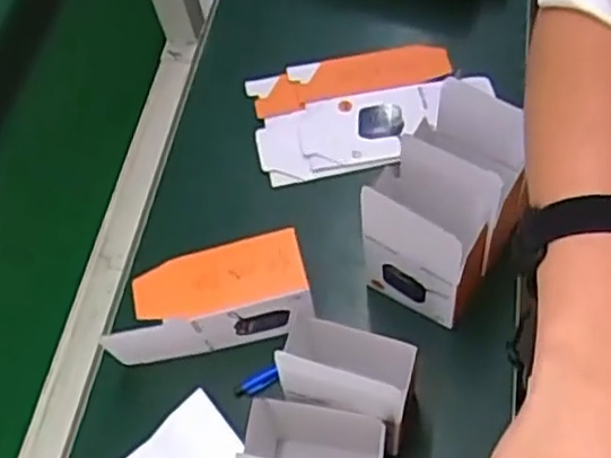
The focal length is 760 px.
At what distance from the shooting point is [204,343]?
72.2 cm

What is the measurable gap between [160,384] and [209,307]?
0.106 meters

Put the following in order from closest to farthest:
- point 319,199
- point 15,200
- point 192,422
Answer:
point 192,422
point 319,199
point 15,200

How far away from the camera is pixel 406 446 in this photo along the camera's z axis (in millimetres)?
693

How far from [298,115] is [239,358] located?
0.944ft

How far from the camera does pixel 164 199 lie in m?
0.926

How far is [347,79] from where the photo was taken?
87.2cm

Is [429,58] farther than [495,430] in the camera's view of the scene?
Yes

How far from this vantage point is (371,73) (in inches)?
34.78

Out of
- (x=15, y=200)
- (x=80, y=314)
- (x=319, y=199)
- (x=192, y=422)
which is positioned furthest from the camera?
(x=15, y=200)

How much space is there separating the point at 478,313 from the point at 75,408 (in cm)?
39.3

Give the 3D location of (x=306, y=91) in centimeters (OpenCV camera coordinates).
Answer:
(0.2, -15.7, 86.9)

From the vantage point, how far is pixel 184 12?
2.926 ft

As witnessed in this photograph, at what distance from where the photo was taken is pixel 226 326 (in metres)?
0.700

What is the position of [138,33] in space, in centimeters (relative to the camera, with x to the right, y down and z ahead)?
(-19.8, -23.3, 91.6)

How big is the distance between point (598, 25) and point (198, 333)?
446 millimetres

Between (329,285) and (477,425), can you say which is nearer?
(477,425)

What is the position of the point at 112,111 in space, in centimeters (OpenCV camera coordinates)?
(-24.5, -15.1, 98.5)

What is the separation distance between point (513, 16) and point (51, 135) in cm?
60.5

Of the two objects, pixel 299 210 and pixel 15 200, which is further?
pixel 15 200

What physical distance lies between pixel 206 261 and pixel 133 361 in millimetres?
125

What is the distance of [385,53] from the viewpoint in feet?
2.858

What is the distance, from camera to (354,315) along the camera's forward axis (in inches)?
30.44
